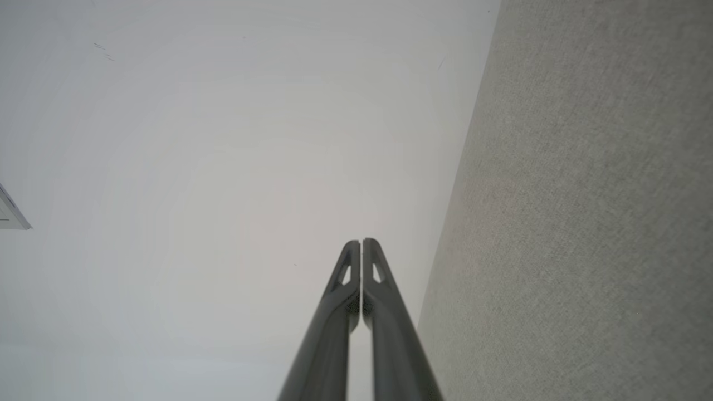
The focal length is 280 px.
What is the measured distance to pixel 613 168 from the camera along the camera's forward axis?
0.147m

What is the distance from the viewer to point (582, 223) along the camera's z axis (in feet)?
0.547

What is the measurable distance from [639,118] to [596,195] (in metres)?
0.046

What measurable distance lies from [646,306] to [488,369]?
0.193 metres

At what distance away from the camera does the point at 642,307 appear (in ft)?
0.425

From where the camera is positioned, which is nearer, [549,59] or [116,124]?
[549,59]

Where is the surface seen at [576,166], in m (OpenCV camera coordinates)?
(0.142, -0.020, 0.173)

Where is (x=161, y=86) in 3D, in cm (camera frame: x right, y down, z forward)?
(-33.4, -19.2, 46.4)

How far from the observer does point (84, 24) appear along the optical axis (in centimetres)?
41.8

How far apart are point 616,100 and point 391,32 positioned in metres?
0.399

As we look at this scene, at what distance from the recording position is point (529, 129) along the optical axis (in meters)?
0.226

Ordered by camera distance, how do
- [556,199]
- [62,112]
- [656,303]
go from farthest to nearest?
1. [62,112]
2. [556,199]
3. [656,303]

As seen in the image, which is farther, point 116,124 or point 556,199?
point 116,124

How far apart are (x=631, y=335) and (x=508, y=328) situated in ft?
0.388

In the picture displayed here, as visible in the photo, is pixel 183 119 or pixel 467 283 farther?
pixel 183 119

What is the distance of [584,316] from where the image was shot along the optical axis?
0.163 m

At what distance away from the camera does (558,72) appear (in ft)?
0.629

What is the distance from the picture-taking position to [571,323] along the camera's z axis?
6.80 inches

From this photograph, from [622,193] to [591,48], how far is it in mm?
92

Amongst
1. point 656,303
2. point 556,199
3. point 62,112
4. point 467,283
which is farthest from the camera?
point 62,112

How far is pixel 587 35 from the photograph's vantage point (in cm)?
16.6

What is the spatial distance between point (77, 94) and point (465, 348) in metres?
0.730

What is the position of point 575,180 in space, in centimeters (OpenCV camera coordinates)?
(14.1, -1.1, 17.4)
